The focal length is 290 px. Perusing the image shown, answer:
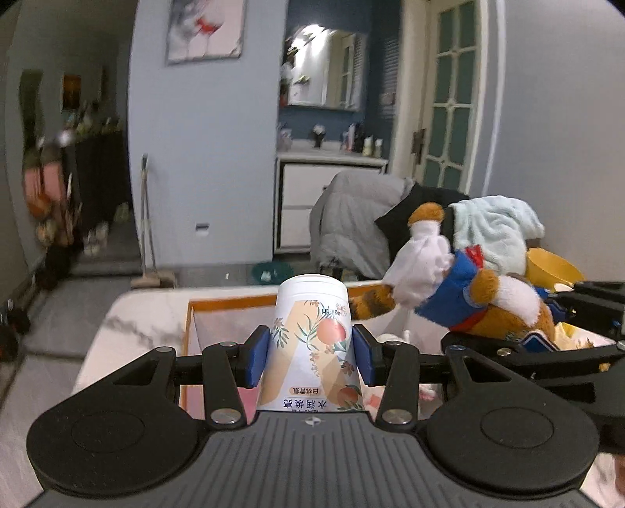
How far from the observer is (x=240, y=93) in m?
1.43

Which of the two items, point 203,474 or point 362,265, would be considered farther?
point 362,265

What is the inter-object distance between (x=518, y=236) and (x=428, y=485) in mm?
780

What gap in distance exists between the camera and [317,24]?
1.72 meters

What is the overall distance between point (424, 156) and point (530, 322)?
1901 mm

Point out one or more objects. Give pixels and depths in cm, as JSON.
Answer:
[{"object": "orange-rimmed box", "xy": [234, 303], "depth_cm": 30.9}, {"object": "white marble table", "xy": [129, 325], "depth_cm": 39.6}]

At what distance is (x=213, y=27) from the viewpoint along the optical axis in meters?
1.17

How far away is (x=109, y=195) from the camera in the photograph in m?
2.51

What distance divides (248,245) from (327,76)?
147.8 centimetres

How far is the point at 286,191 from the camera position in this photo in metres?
1.84

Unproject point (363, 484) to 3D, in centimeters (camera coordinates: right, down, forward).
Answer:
(0.9, 4.0, 4.1)

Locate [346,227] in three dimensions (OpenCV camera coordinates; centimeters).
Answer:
(10.9, -11.2, 93.5)

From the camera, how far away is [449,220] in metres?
0.70

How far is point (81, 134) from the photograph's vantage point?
1.94 metres

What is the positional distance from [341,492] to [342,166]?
1949 millimetres

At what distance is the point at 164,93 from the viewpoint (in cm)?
130.4

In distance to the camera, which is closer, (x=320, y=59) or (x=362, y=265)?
(x=362, y=265)
